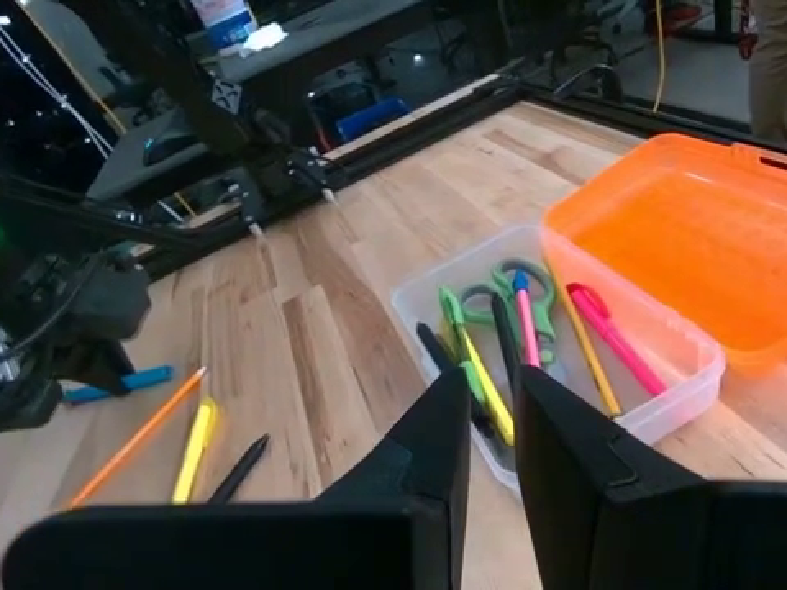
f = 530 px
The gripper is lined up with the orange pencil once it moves 26.4cm left and 21.4cm down.
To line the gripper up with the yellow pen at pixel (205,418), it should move 19.1cm left and 17.9cm down.
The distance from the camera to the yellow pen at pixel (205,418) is 41.3cm.
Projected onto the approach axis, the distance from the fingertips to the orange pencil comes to 25.1cm.
